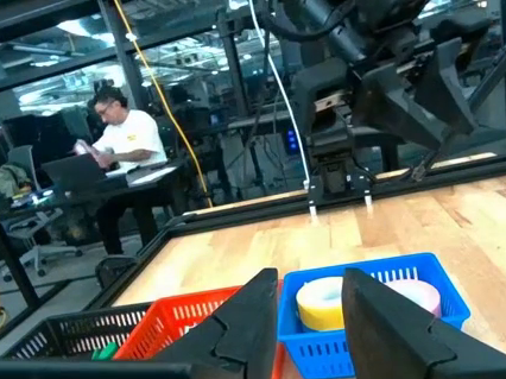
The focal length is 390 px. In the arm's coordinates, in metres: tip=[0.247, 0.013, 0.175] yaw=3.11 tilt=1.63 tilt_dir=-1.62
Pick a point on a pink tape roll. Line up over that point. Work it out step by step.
Pink tape roll: pixel (410, 285)
Where the gripper would land: below the picture
Error right in the picture ≈ 0.088 m
Error up in the picture ≈ 0.216 m
Picture right, in the arm's axes = (cos(yaw), sin(yaw)) = (cos(3.11), sin(3.11)) = (-1.000, 0.032)
Picture up, in the arm's axes = (-sin(yaw), cos(yaw)) = (-0.032, -1.000)
Move = error right · picture right + error up · picture up = 0.088 · (-1.000, 0.032) + 0.216 · (-0.032, -1.000) = (-0.095, -0.213) m
New position = tip + move = (0.247, 0.013) + (-0.095, -0.213) = (0.152, -0.200) m
Length of the move = √((-0.095)² + (-0.213)²) = 0.233 m
Lined up already (within 0.02 m)? 0.233 ≥ 0.02, so no
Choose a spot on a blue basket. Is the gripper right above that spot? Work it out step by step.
Blue basket: pixel (318, 349)
Where the gripper would land: below the picture
Error right in the picture ≈ -0.003 m
Error up in the picture ≈ 0.170 m
Picture right, in the arm's axes = (cos(yaw), sin(yaw)) = (cos(3.11), sin(3.11)) = (-1.000, 0.032)
Picture up, in the arm's axes = (-sin(yaw), cos(yaw)) = (-0.032, -1.000)
Move = error right · picture right + error up · picture up = -0.003 · (-1.000, 0.032) + 0.170 · (-0.032, -1.000) = (-0.002, -0.170) m
New position = tip + move = (0.247, 0.013) + (-0.002, -0.170) = (0.245, -0.157) m
Length of the move = √((-0.002)² + (-0.170)²) = 0.170 m
Lined up (within 0.02 m)? 0.170 ≥ 0.02, so no
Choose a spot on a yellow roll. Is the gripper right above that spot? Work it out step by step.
Yellow roll: pixel (318, 296)
Where the gripper would land: below the picture
Error right in the picture ≈ 0.006 m
Error up in the picture ≈ 0.233 m
Picture right, in the arm's axes = (cos(yaw), sin(yaw)) = (cos(3.11), sin(3.11)) = (-1.000, 0.032)
Picture up, in the arm's axes = (-sin(yaw), cos(yaw)) = (-0.032, -1.000)
Move = error right · picture right + error up · picture up = 0.006 · (-1.000, 0.032) + 0.233 · (-0.032, -1.000) = (-0.013, -0.233) m
New position = tip + move = (0.247, 0.013) + (-0.013, -0.233) = (0.234, -0.220) m
Length of the move = √((-0.013)² + (-0.233)²) = 0.233 m
Lined up (within 0.02 m)? 0.233 ≥ 0.02, so no
